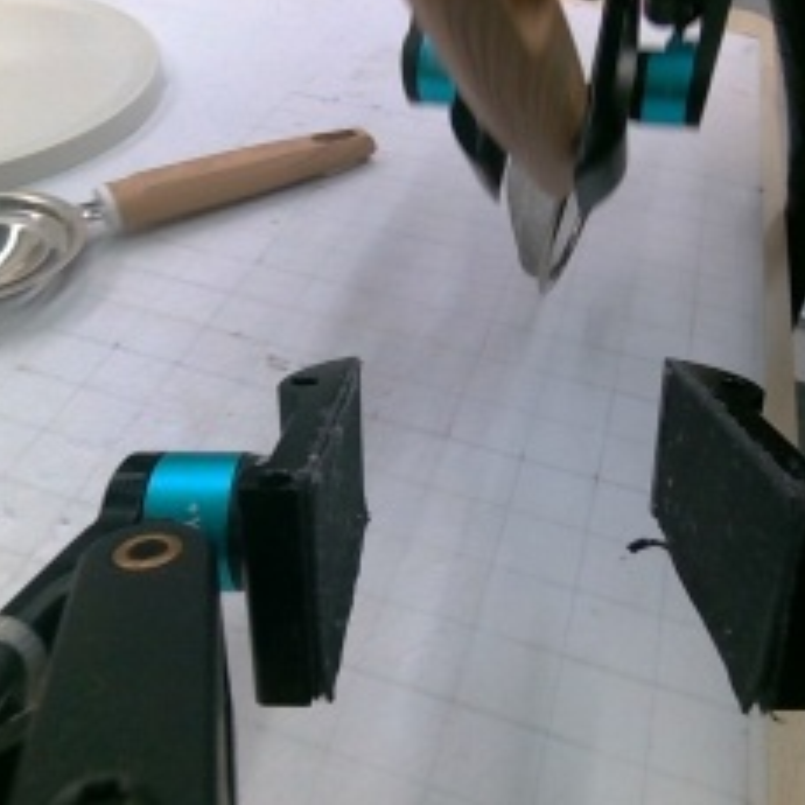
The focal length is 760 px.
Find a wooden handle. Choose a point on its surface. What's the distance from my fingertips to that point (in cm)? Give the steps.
Where the fingertips would meet: pixel (506, 426), depth ≈ 11.2 cm
Wooden handle: pixel (176, 190), depth ≈ 29.6 cm
Forward = object depth - fingertip depth = 29.6 - 11.2 = 18.4 cm
Right of the fingertips ≈ -11.1 cm
Down from the fingertips ≈ -8.1 cm
Distance = √(forward² + right² + down²) = √(18.4² + (-11.1)² + (-8.1)²) = 23.0 cm
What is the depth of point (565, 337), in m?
0.275
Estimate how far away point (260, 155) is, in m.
0.314
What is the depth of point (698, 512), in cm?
9.6
